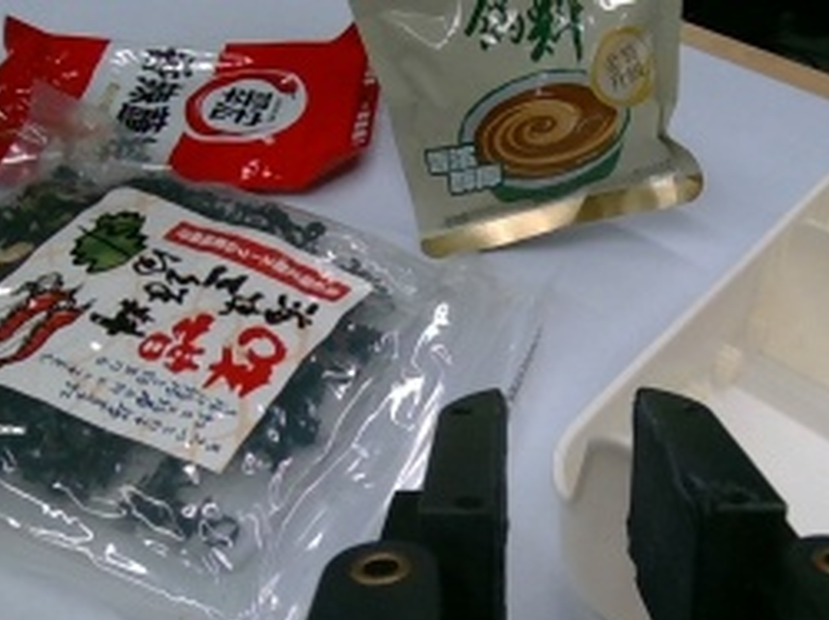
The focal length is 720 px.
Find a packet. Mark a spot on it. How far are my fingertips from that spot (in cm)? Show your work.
Where the fingertips would meet: at (566, 439), depth ≈ 11.2 cm
Packet: at (528, 84), depth ≈ 28.9 cm
Forward = object depth - fingertip depth = 28.9 - 11.2 = 17.7 cm
Right of the fingertips ≈ -0.1 cm
Down from the fingertips ≈ -13.3 cm
Straight-line distance = sqrt(forward^2 + right^2 + down^2) = sqrt(17.7^2 + (-0.1)^2 + (-13.3)^2) = 22.1 cm
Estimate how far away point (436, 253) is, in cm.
31.9
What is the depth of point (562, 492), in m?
0.177
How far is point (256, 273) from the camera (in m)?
0.276
